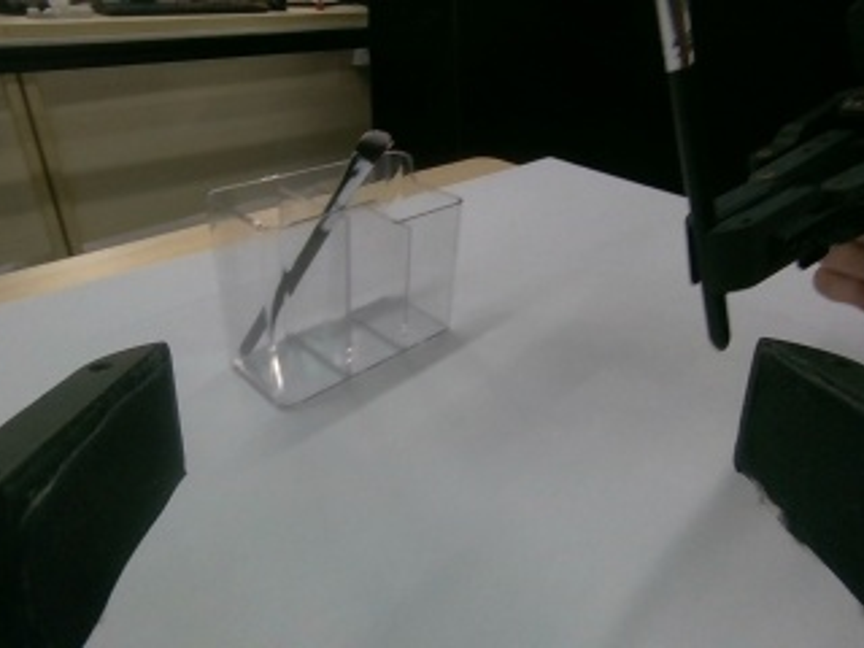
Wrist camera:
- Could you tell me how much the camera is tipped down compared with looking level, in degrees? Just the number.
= 31
